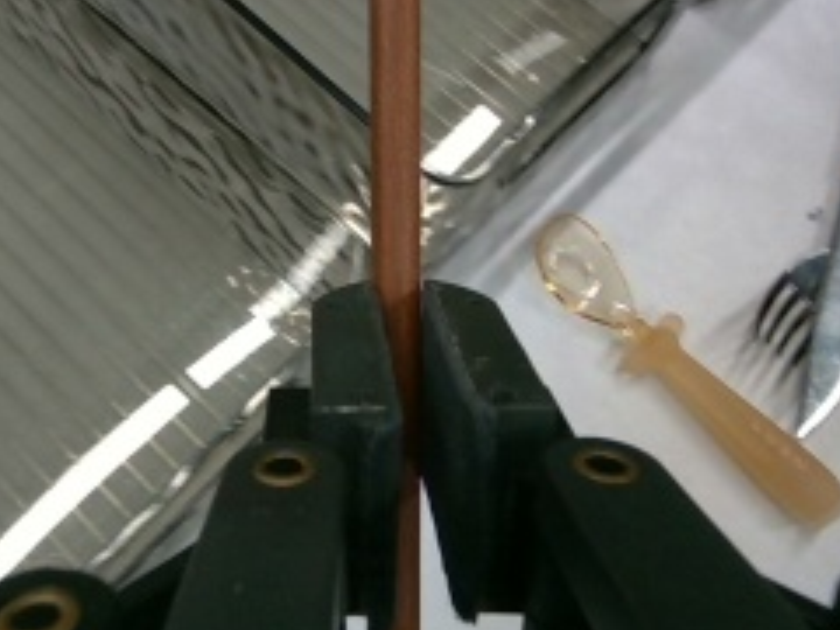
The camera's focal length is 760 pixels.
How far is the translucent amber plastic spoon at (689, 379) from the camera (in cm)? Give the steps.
Real size ≈ 13.0 cm
Edges: (541, 231), (831, 521)
Apparent size = √((831 - 541)² + (521 - 231)²) = 410 px
Depth = focal length · real size / apparent size = 760 · 13.0 / 410 = 24.1 cm
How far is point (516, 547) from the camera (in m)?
0.075
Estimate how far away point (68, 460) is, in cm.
23.9
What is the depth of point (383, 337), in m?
0.085
